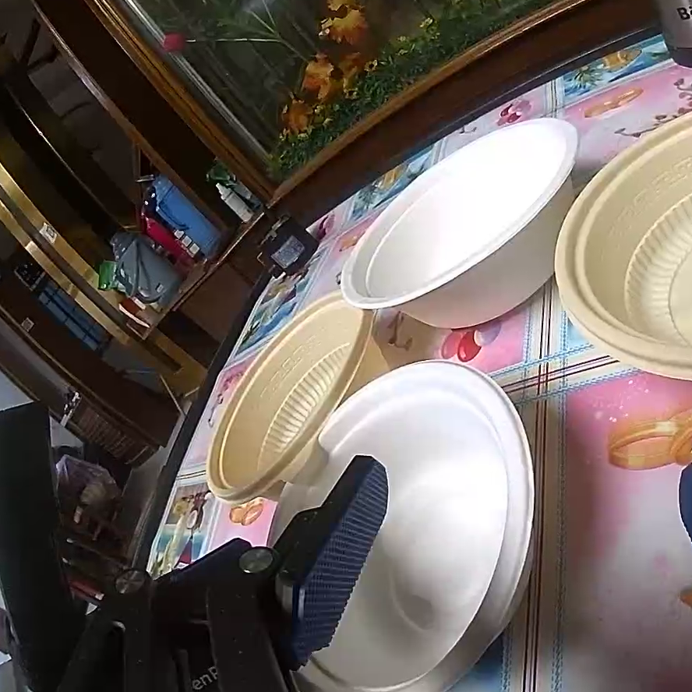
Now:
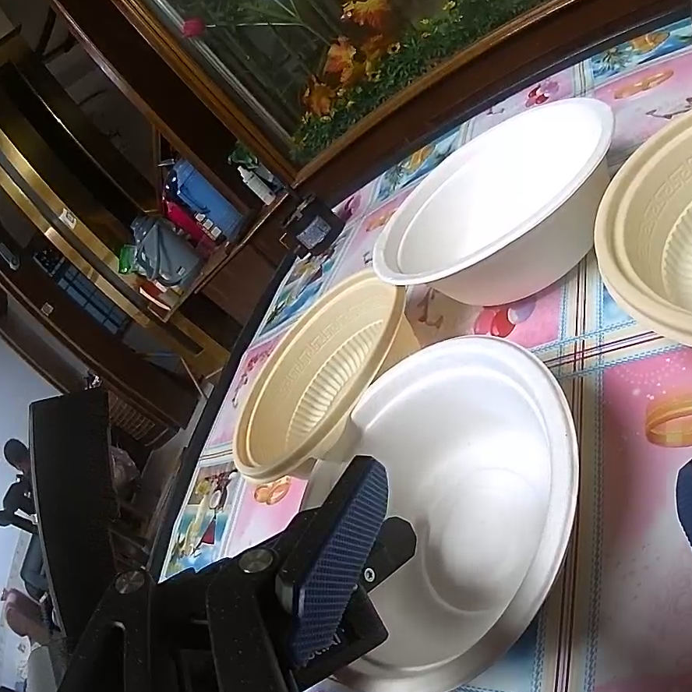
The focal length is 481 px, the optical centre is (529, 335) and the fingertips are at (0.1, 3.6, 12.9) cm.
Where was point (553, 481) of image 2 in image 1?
[510, 505]
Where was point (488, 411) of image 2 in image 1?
[449, 436]
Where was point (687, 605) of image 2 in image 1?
[652, 626]
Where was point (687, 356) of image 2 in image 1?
[648, 379]
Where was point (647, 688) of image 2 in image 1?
out of view
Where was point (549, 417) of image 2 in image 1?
[506, 443]
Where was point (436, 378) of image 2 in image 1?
[398, 403]
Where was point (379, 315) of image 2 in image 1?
[346, 338]
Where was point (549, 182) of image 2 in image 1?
[514, 204]
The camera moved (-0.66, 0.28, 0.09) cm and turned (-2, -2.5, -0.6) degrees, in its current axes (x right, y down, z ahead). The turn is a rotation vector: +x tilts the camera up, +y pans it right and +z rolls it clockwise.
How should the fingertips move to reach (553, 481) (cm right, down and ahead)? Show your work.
Same point in image 1: (510, 505)
Lens distortion: small
Without the rotation = (510, 505) rotated by (2, 2.5, 0.6) degrees = (529, 486)
Parallax in x = 529 − 553 = -24 px
Pixels from centre = 529 − 529 = 0 px
Depth = (focal length × move right − pixels from centre × move ahead) / parallax = (481 × (-0.66) − 0 × 0.09) / (-24) = (-317.46 − 0) / (-24) = -317.46 / (-24) = 13.2 cm
Right of the camera = (x − centre x) × depth / focal length = (553 − 529) × 13.2 / 481 = 0.7 cm
Down from the camera = (y − centre y) × depth / focal length = (481 − 335) × 13.2 / 481 = 4.0 cm
Offset = (right, down, depth) − fingertips = (0.7, 4.0, 13.2) − (0.1, 3.6, 12.9) = (0.6, 0.4, 0.3) cm
Is that point where the fingertips would close? yes
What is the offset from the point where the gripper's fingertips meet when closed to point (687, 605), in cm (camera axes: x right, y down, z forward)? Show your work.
Same point in image 1: (652, 626)
Lens distortion: too large to triangulate
Depth by eye ≈ 12.3 cm
Right of the camera ≈ 4.8 cm
Down from the camera ≈ 8.1 cm
Offset = (right, down, depth) − fingertips = (4.8, 8.1, 12.3) − (0.1, 3.6, 12.9) = (4.7, 4.5, -0.6) cm
Is that point where the fingertips would close? no
